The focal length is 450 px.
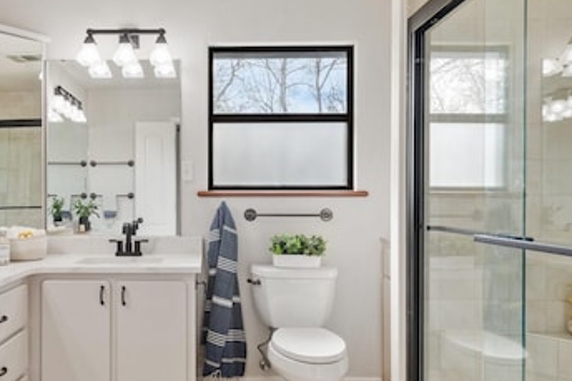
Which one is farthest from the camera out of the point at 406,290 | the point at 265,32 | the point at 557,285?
the point at 265,32

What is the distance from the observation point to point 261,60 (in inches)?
112

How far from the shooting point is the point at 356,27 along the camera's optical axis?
282 cm

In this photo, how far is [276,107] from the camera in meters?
2.88

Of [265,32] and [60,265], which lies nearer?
[60,265]

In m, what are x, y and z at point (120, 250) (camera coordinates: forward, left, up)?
(2.43, 0.95, -0.34)

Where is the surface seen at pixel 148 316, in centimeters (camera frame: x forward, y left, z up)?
(203, 65, -60)

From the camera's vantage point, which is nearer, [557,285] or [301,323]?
[557,285]

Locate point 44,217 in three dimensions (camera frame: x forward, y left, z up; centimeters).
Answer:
(240, 141, -15)

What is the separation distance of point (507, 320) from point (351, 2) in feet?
6.26

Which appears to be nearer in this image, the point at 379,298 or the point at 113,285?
the point at 113,285

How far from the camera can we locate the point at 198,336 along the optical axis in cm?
259

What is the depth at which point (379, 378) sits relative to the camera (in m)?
2.80

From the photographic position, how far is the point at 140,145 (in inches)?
100

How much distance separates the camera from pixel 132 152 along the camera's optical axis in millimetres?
2537

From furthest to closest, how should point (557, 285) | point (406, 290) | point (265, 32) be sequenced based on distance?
point (265, 32) → point (406, 290) → point (557, 285)

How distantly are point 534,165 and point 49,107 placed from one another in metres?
2.35

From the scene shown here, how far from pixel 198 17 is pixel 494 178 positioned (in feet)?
5.85

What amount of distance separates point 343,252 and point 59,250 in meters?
1.67

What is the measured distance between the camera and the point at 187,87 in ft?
8.62

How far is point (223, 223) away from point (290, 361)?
0.87m

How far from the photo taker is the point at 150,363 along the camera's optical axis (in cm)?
203

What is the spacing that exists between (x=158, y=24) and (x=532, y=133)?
76.6 inches
